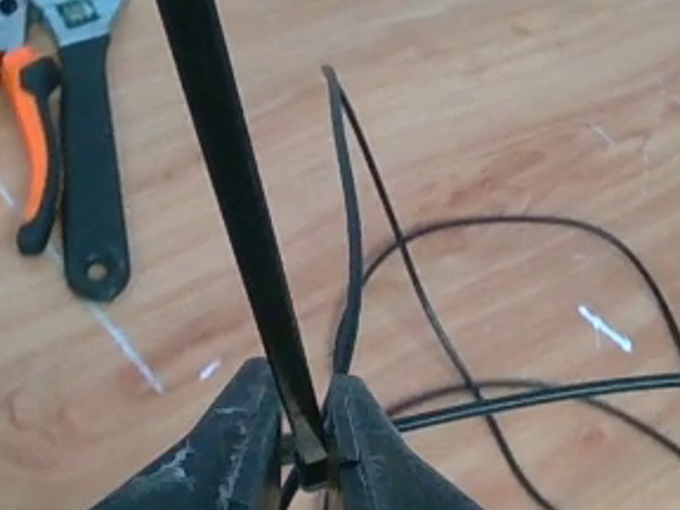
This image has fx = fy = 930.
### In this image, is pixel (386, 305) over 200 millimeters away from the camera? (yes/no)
Yes.

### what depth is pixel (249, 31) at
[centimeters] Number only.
43

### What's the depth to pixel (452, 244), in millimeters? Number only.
383

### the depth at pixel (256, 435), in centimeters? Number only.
11

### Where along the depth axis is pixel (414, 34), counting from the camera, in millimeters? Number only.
447

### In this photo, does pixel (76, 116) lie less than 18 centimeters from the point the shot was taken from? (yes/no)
No.

